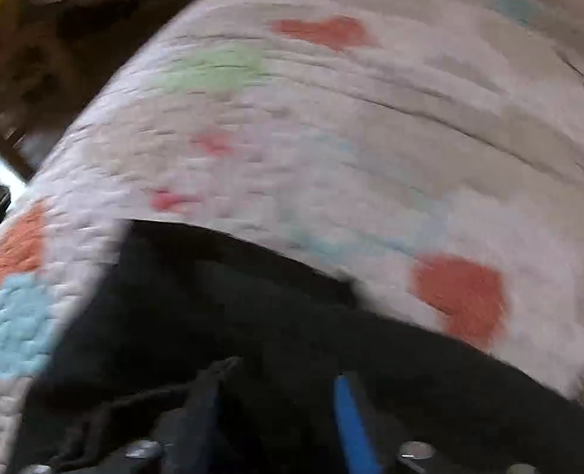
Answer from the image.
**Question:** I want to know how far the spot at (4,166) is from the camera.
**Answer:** The depth is 70.4 cm.

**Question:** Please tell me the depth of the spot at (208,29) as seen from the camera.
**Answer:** Roughly 32.3 cm from the viewpoint.

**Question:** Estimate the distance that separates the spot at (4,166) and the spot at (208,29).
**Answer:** 74.5 cm

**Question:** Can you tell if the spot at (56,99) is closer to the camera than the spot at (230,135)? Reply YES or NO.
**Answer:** NO

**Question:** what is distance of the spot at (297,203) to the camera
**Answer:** 22.1 cm or so.

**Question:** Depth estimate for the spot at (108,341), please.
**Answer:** About 15.0 cm from the camera.

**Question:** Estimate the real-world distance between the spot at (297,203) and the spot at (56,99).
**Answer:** The distance is about 95.7 cm.

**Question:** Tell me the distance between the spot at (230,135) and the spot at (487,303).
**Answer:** Around 19.8 cm.

